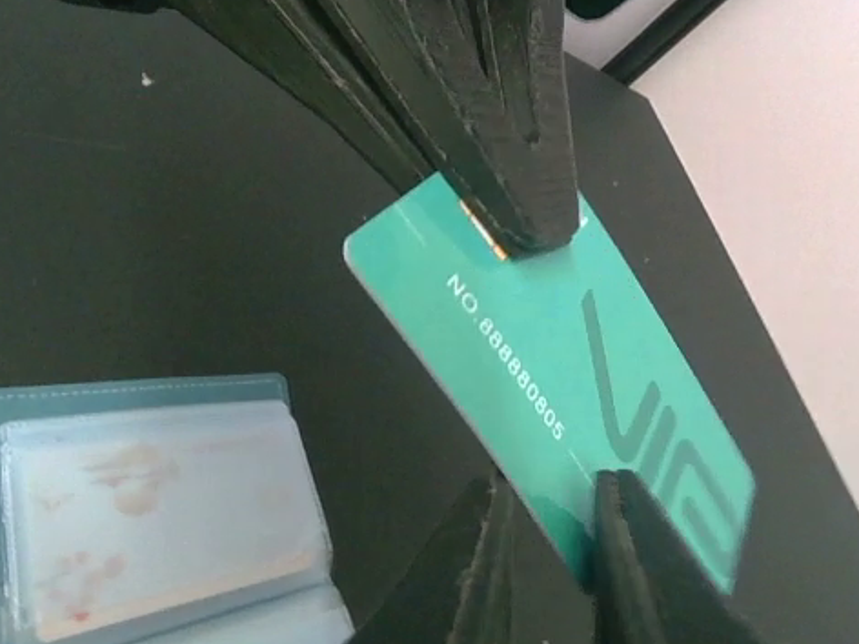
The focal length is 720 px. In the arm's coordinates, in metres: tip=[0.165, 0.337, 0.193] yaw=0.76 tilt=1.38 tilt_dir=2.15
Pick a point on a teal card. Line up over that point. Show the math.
Teal card: at (550, 350)
Where the gripper would land: (553, 510)
Gap right in the image ≈ -0.008 m
Gap up in the image ≈ 0.020 m
Image right, in the arm's axes = (cos(yaw), sin(yaw)) = (cos(0.76), sin(0.76)) = (0.725, 0.689)
Image up, in the arm's axes = (-sin(yaw), cos(yaw)) = (-0.689, 0.725)
Move = gap right × image right + gap up × image up = -0.008 × (0.725, 0.689) + 0.020 × (-0.689, 0.725) = (-0.020, 0.009) m
Goal = tip + move = (0.165, 0.337) + (-0.020, 0.009) = (0.145, 0.346) m
Length of the move = √((-0.020)² + 0.009²) = 0.022 m
Lined up to begin with (within 0.02 m)? 0.022 ≥ 0.02, so no
